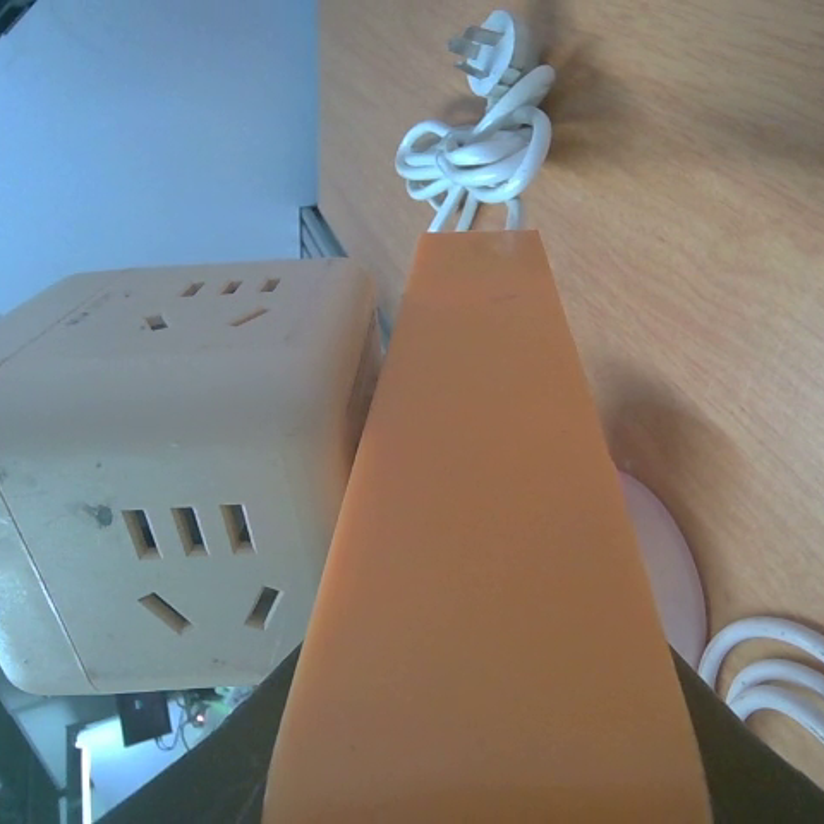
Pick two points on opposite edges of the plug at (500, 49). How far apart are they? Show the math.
Real span ≈ 3.2 cm
Edges: (467, 72), (528, 31)
Apparent span = sqrt((528 - 467)^2 + (72 - 31)^2) = 73 px
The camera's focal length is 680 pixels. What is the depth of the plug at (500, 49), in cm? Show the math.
Distance = focal length * real span / apparent span = 680 * 3.2 / 73 = 29.8 cm
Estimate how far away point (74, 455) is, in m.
0.087
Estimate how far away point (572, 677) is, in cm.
6.7
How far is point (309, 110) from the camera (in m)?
0.724
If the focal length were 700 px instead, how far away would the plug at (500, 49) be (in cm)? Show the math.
Distance = focal length * real span / apparent span = 700 * 3.2 / 73 = 30.7 cm
